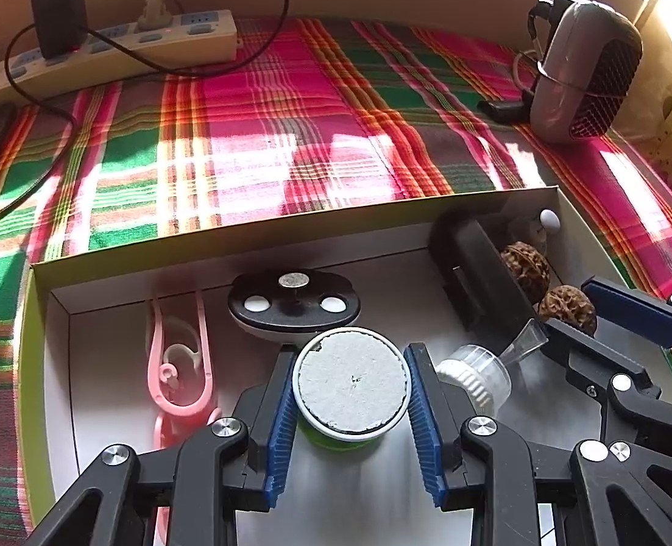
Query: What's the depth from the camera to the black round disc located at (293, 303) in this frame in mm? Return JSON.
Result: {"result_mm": 125}
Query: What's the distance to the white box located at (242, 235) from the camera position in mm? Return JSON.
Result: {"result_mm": 125}
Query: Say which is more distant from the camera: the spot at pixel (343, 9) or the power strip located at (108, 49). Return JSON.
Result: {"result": "spot at pixel (343, 9)"}
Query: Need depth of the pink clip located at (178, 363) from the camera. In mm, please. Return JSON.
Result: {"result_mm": 113}
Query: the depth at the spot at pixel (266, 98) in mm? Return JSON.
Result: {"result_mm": 229}
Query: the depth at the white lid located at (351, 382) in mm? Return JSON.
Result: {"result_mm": 102}
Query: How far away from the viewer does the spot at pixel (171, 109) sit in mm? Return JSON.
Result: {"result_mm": 212}
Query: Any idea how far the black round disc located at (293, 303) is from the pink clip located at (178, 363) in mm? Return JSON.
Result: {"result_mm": 44}
